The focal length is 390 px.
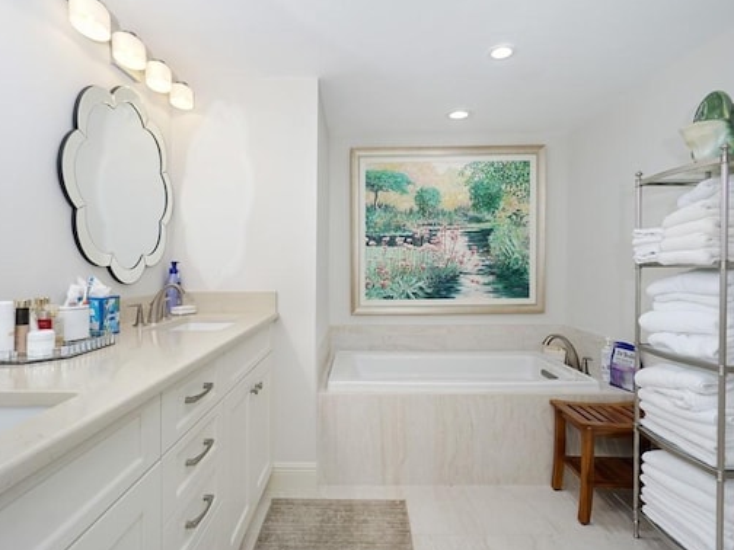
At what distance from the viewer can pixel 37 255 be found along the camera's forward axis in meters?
1.32

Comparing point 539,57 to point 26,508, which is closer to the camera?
point 26,508

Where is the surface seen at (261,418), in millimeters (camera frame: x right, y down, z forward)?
(-515, 697, 1897)

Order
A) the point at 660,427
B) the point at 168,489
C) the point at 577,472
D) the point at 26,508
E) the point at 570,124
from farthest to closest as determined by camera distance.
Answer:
1. the point at 570,124
2. the point at 577,472
3. the point at 660,427
4. the point at 168,489
5. the point at 26,508

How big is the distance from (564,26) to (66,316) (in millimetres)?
2198

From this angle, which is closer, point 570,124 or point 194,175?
point 194,175

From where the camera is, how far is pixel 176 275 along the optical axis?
82.4 inches

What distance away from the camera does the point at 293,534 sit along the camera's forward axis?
178 cm

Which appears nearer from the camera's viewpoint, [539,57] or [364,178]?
[539,57]

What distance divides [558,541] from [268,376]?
1.55 m

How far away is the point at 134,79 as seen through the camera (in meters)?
1.86

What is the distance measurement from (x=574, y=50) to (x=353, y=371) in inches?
89.4

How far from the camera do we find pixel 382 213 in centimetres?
308

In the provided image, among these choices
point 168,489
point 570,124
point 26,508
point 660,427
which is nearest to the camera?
point 26,508

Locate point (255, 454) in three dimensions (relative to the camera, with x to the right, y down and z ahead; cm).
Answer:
(-51, 82, 178)

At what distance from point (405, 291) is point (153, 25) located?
87.9 inches

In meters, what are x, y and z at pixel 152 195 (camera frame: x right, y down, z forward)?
(-1.09, -0.40, 1.97)

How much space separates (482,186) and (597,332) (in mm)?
1324

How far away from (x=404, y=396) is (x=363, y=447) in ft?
1.21

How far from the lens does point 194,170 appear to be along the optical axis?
218 cm

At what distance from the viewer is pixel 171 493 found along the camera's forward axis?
0.98 m

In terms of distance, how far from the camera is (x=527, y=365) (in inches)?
117

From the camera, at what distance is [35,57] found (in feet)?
4.28
